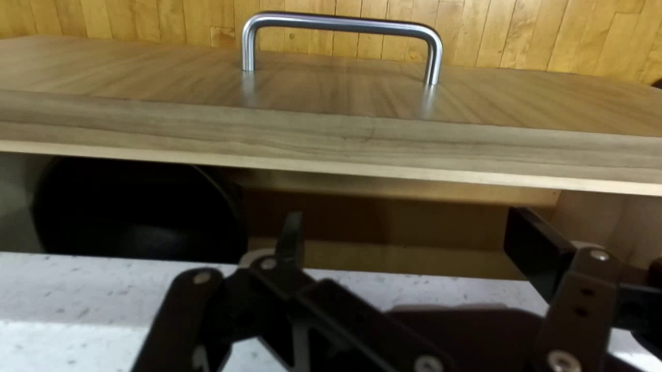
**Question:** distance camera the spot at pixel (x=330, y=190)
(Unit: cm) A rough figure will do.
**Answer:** Roughly 28 centimeters.

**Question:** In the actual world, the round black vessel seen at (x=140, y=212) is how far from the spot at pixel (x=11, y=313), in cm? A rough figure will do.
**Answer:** 10 centimeters or so.

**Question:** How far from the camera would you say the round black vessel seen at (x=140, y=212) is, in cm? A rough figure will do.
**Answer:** Approximately 22 centimeters.

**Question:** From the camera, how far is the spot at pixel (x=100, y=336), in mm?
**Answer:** I'd estimate 130 millimeters.

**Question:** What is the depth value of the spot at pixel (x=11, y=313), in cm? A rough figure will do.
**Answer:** Maybe 13 centimeters.

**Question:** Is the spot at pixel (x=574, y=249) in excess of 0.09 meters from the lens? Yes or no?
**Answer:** Yes

